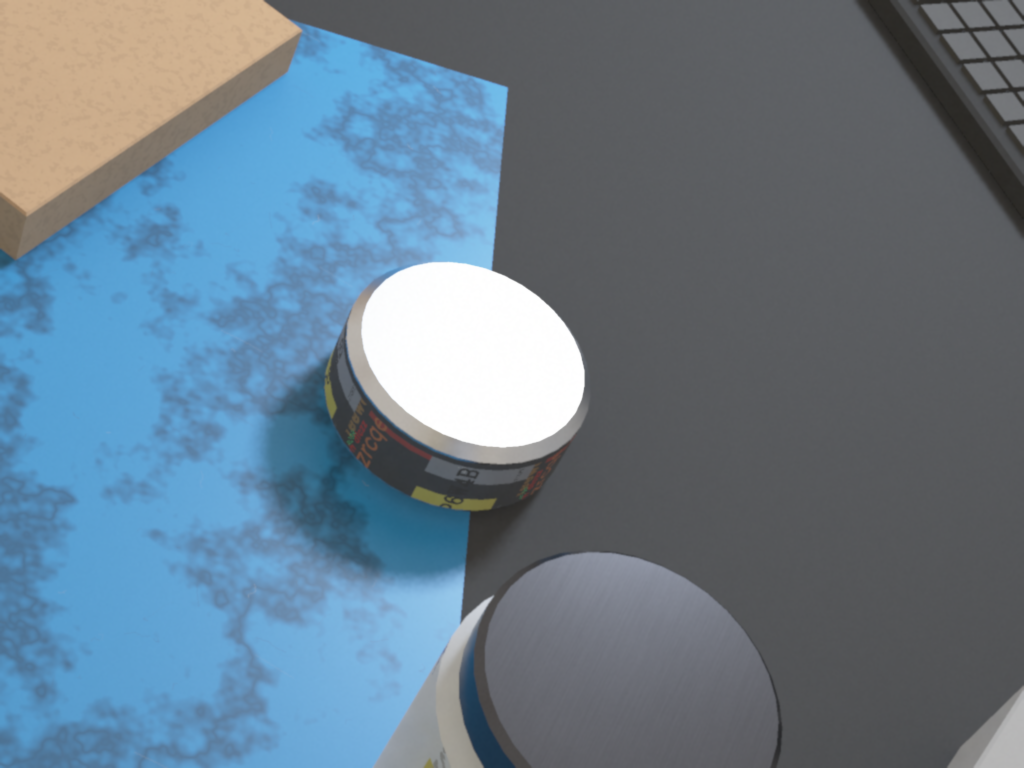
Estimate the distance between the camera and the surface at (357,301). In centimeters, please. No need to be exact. Roughly 67 centimeters
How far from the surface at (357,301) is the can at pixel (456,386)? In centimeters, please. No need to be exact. Roughly 5 centimeters
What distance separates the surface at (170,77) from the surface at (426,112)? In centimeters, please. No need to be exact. Roughly 11 centimeters
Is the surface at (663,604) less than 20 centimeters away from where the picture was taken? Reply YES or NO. NO
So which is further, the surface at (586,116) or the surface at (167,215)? The surface at (586,116)
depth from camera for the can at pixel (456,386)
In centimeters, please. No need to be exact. Roughly 66 centimeters
